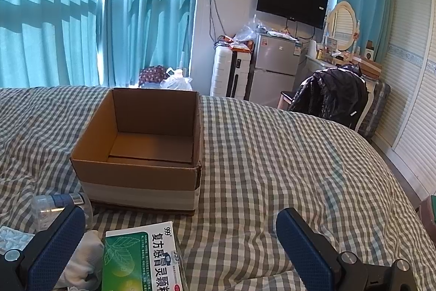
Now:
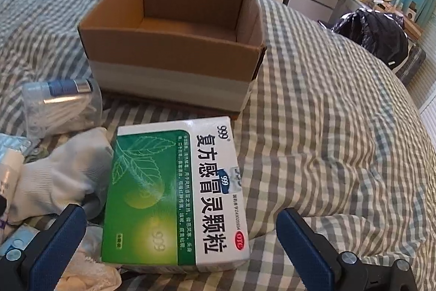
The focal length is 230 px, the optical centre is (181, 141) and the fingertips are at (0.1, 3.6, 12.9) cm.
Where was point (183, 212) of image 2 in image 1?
[145, 276]
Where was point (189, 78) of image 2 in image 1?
[152, 192]
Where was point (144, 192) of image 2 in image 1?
[123, 268]
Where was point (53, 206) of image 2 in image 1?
[66, 282]
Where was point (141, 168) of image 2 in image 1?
[121, 255]
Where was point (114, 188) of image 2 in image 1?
[105, 267]
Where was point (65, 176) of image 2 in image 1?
[74, 263]
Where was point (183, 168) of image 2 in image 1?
[144, 253]
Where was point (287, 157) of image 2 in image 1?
[232, 238]
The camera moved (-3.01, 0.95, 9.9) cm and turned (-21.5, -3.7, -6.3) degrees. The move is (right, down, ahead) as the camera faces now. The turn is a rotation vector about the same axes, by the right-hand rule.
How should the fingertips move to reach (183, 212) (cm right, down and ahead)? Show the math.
In image 1: (145, 276)
Lens distortion: too large to triangulate
Depth: about 11.1 cm
Right of the camera = (x - centre x) * depth / focal length = (183 - 181) * 11.1 / 230 = 0.1 cm
Down from the camera = (y - centre y) * depth / focal length = (212 - 141) * 11.1 / 230 = 3.4 cm
Offset = (right, down, depth) - fingertips = (0.1, 3.4, 11.1) - (0.1, 3.6, 12.9) = (0.0, -0.2, -1.8) cm
Between the fingers? yes
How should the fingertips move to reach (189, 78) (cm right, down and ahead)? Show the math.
In image 1: (152, 192)
Lens distortion: too large to triangulate
Depth: about 22.4 cm
Right of the camera: about 0.8 cm
Down from the camera: about -6.3 cm
Offset = (right, down, depth) - fingertips = (0.8, -6.3, 22.4) - (0.1, 3.6, 12.9) = (0.7, -9.9, 9.5) cm
Between the fingers? no
